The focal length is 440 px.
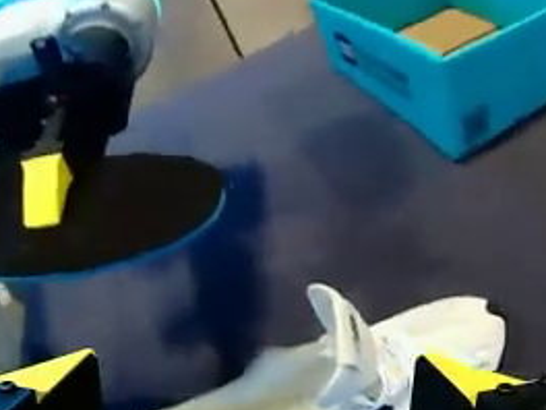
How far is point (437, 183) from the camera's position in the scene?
1.607 ft

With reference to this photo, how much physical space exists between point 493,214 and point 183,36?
5.821 feet

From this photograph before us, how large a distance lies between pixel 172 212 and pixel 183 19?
1864 millimetres

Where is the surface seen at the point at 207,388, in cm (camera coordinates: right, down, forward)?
(-6.4, 18.5, 40.9)

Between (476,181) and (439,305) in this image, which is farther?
(476,181)

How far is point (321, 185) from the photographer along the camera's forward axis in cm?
56.0

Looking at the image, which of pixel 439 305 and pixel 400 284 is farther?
pixel 400 284

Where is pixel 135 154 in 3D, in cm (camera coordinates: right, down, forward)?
(-7.9, -2.9, 24.0)

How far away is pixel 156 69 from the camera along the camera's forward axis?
1.96 m

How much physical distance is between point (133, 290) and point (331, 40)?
49.7cm

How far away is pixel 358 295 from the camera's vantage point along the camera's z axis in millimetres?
427

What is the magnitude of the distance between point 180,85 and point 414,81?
67.81 inches

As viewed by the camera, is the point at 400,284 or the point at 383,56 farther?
the point at 383,56

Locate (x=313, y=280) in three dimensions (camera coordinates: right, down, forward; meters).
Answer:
(0.043, 0.081, 0.460)

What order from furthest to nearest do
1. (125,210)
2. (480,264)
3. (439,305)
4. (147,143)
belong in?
(147,143)
(480,264)
(439,305)
(125,210)

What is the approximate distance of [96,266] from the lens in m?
0.19

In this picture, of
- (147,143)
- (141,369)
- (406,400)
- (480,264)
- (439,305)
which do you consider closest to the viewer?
(406,400)

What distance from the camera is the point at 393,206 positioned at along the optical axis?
492mm

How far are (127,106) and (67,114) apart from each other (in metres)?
0.06

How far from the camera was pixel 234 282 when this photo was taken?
497 millimetres

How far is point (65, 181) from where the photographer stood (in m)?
0.22

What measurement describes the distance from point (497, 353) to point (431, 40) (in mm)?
588

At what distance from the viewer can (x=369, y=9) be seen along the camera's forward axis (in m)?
0.72
